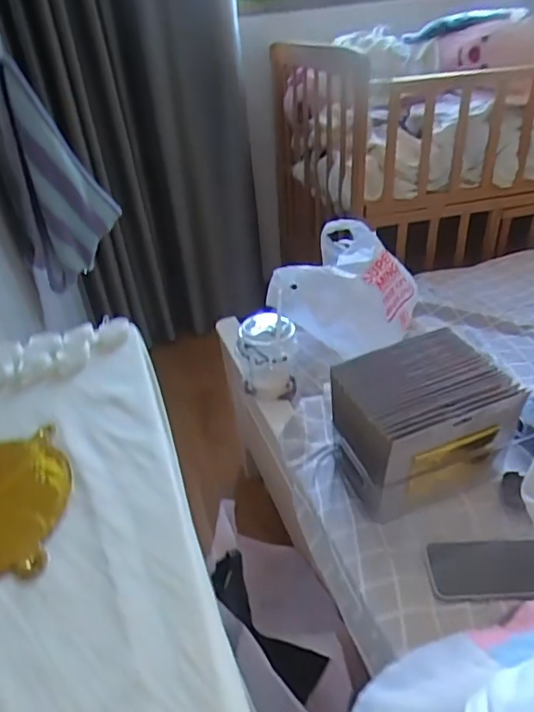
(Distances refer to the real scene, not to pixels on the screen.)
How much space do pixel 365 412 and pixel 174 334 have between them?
1.428 metres

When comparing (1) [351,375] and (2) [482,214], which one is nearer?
(1) [351,375]

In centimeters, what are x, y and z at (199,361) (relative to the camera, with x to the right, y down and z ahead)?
(-24.3, 2.0, 190.8)

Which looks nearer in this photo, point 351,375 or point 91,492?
point 91,492

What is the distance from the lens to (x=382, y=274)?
3.189 ft

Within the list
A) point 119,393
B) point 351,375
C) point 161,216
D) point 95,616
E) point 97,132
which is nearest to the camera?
point 95,616

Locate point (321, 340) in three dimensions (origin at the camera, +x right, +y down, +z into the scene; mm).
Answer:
(106, -31, 1024)

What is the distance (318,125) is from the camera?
1.502 metres

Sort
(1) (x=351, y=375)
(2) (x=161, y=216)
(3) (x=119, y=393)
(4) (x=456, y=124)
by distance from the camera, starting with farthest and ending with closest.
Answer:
(2) (x=161, y=216) > (4) (x=456, y=124) > (1) (x=351, y=375) > (3) (x=119, y=393)

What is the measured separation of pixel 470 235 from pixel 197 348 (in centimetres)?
99.8

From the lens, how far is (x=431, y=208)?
135.5 cm

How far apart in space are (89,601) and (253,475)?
41.55 inches

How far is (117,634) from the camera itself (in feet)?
0.808

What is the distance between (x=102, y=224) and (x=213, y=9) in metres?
0.931

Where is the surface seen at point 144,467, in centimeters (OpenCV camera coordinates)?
(-7.9, 7.1, 33.9)

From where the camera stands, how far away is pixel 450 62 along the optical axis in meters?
1.540

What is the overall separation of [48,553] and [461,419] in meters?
0.493

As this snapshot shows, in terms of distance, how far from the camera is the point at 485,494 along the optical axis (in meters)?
0.715

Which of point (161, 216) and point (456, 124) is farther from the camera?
point (161, 216)

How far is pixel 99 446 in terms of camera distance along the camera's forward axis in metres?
0.360

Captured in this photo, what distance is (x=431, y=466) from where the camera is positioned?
0.682m

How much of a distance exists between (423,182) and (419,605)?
106.5cm

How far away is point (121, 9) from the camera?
4.570 feet
